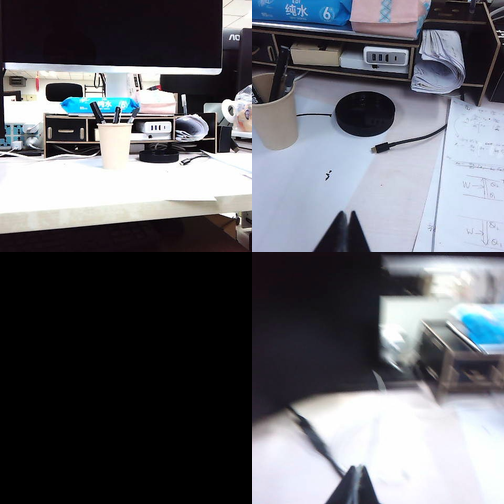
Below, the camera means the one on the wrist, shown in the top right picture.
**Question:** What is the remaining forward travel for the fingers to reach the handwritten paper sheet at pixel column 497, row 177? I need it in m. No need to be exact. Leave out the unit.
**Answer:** 0.20

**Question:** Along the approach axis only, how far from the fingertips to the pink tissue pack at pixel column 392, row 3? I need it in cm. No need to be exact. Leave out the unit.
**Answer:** 37

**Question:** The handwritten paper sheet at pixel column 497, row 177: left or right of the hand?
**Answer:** right

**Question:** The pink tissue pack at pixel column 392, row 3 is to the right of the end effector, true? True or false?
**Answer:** True

